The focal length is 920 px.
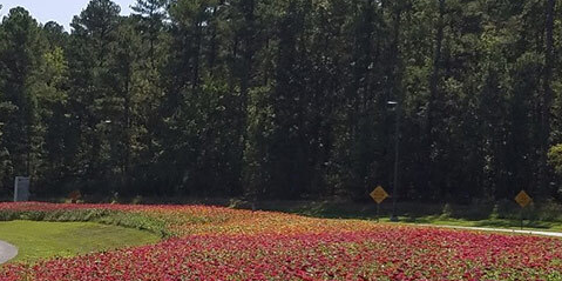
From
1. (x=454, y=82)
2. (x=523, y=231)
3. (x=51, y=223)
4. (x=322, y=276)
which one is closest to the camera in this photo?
(x=322, y=276)

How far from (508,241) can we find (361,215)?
39215 millimetres

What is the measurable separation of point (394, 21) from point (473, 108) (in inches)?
376

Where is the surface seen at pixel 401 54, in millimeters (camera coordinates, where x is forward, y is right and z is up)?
(74367, 9366, 6671)

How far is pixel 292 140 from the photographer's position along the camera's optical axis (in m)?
77.6

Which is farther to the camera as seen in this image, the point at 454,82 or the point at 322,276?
the point at 454,82

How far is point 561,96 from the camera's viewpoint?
69.9 meters

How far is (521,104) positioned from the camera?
67.1 metres

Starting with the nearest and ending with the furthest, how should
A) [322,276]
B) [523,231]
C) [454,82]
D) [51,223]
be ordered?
[322,276]
[523,231]
[51,223]
[454,82]

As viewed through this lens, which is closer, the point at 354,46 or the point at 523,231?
the point at 523,231

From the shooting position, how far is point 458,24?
250 feet

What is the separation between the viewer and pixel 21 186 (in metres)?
74.8

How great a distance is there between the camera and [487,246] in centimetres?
2220

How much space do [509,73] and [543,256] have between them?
50438 millimetres

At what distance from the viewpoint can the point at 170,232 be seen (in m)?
39.3

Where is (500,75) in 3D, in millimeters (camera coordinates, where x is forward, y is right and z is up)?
(68009, 15440, 4517)

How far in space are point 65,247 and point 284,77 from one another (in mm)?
43768

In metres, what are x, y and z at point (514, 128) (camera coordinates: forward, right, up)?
(67.21, 16.27, 0.76)

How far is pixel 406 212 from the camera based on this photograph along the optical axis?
64.3 meters

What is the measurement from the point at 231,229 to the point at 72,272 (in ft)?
54.7

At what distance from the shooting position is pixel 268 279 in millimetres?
15346

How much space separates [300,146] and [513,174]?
58.7 ft

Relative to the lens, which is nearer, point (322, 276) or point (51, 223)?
point (322, 276)
